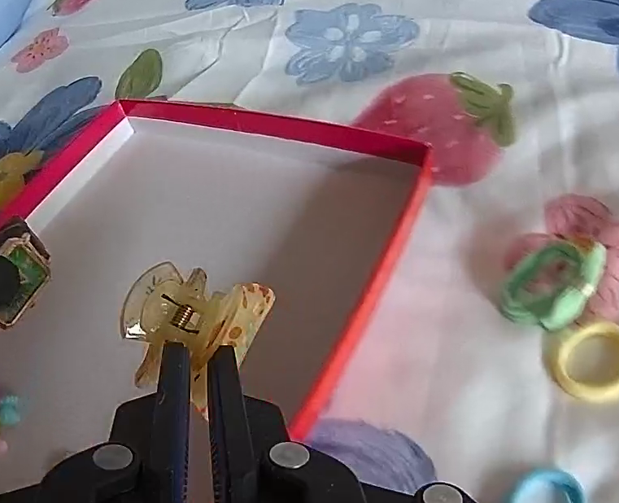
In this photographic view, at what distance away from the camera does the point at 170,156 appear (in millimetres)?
300

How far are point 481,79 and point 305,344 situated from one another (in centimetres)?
23.3

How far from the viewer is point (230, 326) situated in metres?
0.128

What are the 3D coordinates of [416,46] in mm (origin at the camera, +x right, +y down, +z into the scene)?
(89, -155, 362)

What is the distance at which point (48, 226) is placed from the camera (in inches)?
11.00

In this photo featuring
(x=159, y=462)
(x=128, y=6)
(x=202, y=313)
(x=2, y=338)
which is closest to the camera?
(x=159, y=462)

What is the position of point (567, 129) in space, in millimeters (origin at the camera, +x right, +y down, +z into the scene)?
(166, -71, 279)

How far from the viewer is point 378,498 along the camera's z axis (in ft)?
0.255

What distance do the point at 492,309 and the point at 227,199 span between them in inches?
5.87

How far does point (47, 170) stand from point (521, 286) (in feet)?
0.897

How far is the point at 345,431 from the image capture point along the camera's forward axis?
0.182 meters

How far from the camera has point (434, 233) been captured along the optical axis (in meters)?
0.259

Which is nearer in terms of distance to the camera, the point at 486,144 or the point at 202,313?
the point at 202,313

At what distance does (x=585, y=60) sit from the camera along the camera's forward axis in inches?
12.51

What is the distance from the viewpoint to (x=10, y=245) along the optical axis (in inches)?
6.83

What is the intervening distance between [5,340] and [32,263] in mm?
82

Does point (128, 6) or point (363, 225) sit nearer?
point (363, 225)

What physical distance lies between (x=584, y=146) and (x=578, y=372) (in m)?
0.146

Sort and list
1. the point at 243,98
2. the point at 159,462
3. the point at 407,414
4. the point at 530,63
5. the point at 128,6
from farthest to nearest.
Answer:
the point at 128,6, the point at 243,98, the point at 530,63, the point at 407,414, the point at 159,462

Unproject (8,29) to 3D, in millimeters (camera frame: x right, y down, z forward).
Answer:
(-391, -302, 535)

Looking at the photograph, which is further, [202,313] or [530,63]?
[530,63]

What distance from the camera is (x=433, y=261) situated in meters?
0.243

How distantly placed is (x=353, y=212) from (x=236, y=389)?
0.153m
